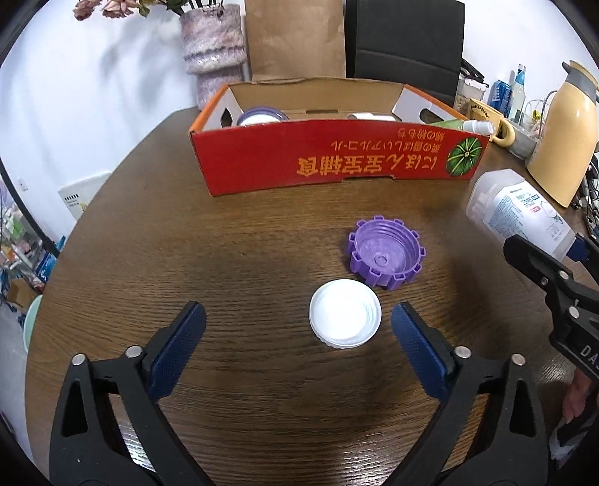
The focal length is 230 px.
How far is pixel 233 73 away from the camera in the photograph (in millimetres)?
369

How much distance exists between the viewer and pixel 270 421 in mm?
93

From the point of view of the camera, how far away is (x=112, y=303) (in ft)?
0.444

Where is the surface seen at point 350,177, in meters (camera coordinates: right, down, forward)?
(0.054, -0.062, 0.229)

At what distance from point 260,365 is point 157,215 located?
173mm

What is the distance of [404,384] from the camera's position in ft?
0.337

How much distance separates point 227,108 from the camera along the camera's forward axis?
269 millimetres

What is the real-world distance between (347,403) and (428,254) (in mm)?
127

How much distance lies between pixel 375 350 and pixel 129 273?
0.638 feet

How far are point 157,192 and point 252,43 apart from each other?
15.19 inches

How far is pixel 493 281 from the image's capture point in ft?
0.465

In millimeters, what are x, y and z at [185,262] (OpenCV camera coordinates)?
(-87, 20, 163)

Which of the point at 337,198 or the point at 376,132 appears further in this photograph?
the point at 337,198

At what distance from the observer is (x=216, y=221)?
0.192 m

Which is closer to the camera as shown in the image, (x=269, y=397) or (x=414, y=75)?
(x=269, y=397)

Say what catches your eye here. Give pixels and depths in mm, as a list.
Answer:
- red box [337,165]: 205 mm
- purple ridged lid [386,252]: 152 mm
- white cap [345,313]: 123 mm
- purple-rimmed jar [262,116]: 248 mm

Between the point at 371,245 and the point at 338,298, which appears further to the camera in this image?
the point at 371,245

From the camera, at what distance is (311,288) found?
5.86 inches
